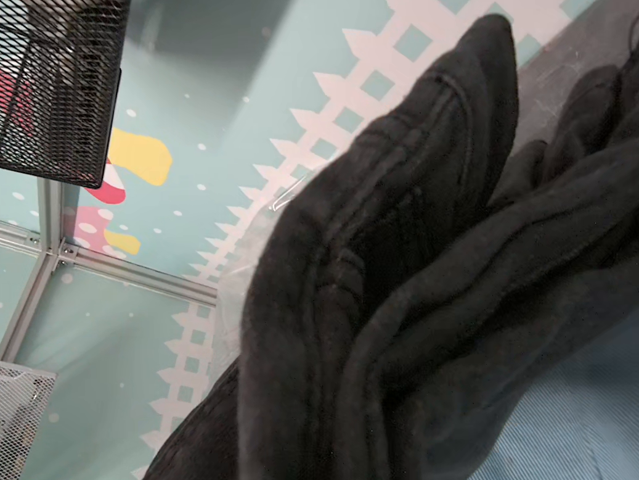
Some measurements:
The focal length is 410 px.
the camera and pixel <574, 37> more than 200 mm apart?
yes
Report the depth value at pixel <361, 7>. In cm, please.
around 42.9 cm
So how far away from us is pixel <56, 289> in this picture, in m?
around 0.836 m
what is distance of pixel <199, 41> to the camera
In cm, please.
around 47.8 cm
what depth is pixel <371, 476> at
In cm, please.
around 6.0 cm
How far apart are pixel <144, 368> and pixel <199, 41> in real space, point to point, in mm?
around 641 mm
